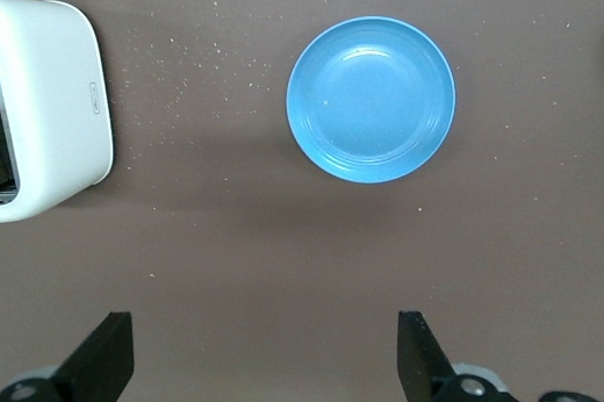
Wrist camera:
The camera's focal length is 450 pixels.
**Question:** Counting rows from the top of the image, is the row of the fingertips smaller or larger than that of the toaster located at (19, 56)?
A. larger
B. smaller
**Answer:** A

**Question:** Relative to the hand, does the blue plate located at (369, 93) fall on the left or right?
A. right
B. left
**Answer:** A

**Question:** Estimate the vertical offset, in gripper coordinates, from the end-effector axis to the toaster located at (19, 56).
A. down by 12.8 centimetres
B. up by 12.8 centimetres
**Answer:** B

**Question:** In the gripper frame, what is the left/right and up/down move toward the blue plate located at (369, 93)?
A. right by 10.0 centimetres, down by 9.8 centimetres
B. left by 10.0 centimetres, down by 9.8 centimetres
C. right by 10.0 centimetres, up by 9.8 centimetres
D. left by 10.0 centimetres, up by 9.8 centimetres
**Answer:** C

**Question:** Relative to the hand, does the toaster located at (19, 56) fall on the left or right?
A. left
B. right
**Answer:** A

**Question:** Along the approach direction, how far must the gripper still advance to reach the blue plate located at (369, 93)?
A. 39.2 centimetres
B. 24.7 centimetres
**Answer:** A

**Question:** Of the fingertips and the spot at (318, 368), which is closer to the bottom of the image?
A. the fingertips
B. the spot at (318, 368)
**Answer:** B

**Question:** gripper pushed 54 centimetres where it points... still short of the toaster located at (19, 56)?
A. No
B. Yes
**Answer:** A

